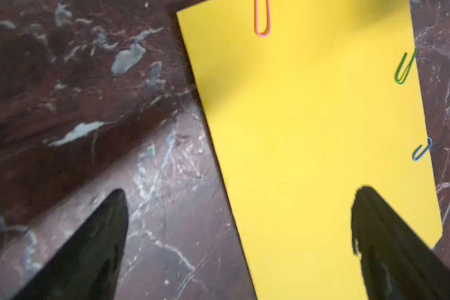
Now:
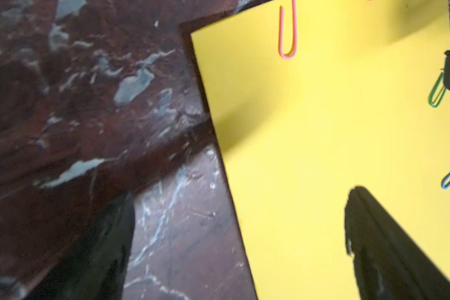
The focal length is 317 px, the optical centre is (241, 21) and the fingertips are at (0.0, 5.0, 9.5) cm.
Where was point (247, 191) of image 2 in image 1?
[232, 156]
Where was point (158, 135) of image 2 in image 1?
[150, 102]
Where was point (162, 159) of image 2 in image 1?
[154, 124]
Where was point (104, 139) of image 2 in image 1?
[103, 104]
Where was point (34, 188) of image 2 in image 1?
[44, 146]
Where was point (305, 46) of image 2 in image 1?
[278, 26]
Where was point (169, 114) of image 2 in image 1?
[160, 84]
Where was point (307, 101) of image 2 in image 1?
[282, 76]
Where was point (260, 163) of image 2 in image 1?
[243, 132]
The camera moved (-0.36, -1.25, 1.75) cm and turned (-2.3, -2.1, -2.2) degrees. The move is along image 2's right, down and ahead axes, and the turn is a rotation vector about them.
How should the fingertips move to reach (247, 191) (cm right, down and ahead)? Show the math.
Match in image 1: (232, 156)
Lens distortion: small
With the camera's turn undone = (232, 156) rotated by (2.3, 2.1, 2.2) degrees = (239, 141)
Shift in y = 141 - 191 = -50 px
Pixels from centre = 141 - 21 = 120 px
Depth = (focal length · move down - pixels from centre · move ahead) / shift = (317 · (-1.25) - 120 · 1.75) / (-50) = (-396.25 - 210) / (-50) = -606.25 / (-50) = 12.1 cm
Right of the camera ≈ 0.2 cm
Down from the camera ≈ 6.1 cm
Offset = (right, down, depth) - fingertips = (0.2, 6.1, 12.1) - (0.0, 5.0, 9.5) = (0.2, 1.1, 2.6) cm
Between the fingers? no
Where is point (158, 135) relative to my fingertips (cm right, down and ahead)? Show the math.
Match in image 1: (150, 102)
Lens distortion: small
With the camera's turn undone = (150, 102) rotated by (2.3, 2.1, 2.2) degrees = (160, 85)
Shift in y = 85 - 135 = -50 px
Pixels from centre = 85 - 21 = 64 px
Depth = (focal length · move down - pixels from centre · move ahead) / shift = (317 · (-1.25) - 64 · 1.75) / (-50) = (-396.25 - 112) / (-50) = -508.25 / (-50) = 10.2 cm
Right of the camera ≈ -2.7 cm
Down from the camera ≈ 3.4 cm
Offset = (right, down, depth) - fingertips = (-2.7, 3.4, 10.2) - (0.0, 5.0, 9.5) = (-2.7, -1.6, 0.7) cm
Between the fingers? maybe
